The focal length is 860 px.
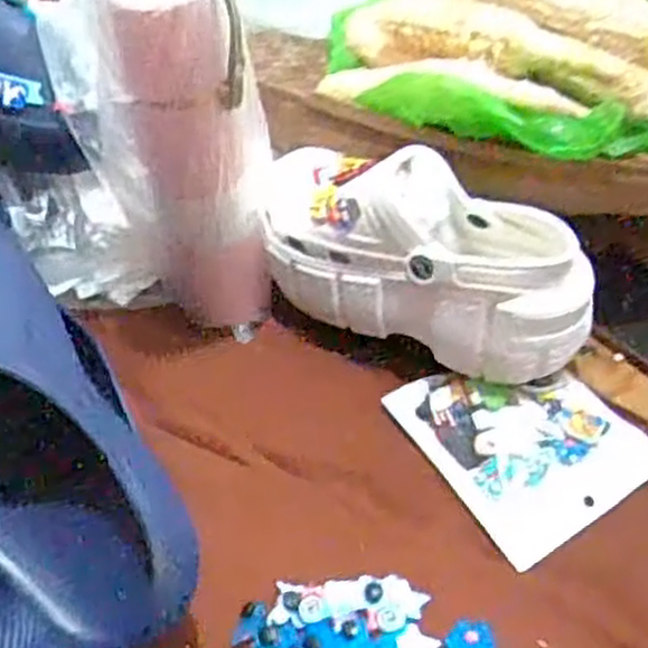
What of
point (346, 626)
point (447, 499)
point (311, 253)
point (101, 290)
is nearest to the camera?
point (346, 626)

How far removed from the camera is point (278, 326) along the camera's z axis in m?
0.623

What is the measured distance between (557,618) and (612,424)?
127mm

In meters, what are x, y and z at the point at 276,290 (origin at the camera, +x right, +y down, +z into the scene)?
(-0.034, -0.024, 0.625)

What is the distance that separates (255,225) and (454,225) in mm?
133

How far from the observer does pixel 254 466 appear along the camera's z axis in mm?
544

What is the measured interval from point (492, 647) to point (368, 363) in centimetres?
21.4

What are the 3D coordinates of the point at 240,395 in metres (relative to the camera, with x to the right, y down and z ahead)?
(-0.057, 0.049, 0.585)

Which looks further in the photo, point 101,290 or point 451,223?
point 101,290

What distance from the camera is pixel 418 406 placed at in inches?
21.79

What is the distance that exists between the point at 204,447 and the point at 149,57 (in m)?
0.238

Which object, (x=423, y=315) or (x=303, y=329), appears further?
(x=303, y=329)

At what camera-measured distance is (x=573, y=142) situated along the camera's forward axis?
1.756 ft

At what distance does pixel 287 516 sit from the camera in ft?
1.716

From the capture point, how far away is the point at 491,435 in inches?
20.59

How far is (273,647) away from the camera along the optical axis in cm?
46.1

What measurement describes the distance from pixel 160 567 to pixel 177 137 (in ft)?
0.820

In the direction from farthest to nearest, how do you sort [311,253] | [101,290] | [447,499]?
[101,290]
[311,253]
[447,499]

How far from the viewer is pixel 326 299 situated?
58.4 centimetres

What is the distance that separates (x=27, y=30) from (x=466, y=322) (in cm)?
34.4

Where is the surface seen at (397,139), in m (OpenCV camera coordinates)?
(0.052, -0.129, 0.600)

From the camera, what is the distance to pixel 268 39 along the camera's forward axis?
2.533ft
